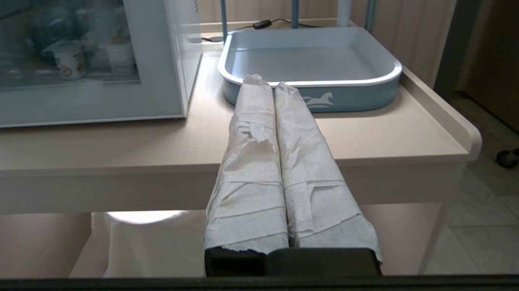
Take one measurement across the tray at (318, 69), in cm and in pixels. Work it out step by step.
True size ≈ 33.1 cm
Opposite edges: (219, 71), (402, 68)
Size in pixels = sqrt((402 - 219)^2 + (71 - 68)^2) = 183 px
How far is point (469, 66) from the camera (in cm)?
231.6
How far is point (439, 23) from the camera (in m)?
1.038
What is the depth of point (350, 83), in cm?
53.2
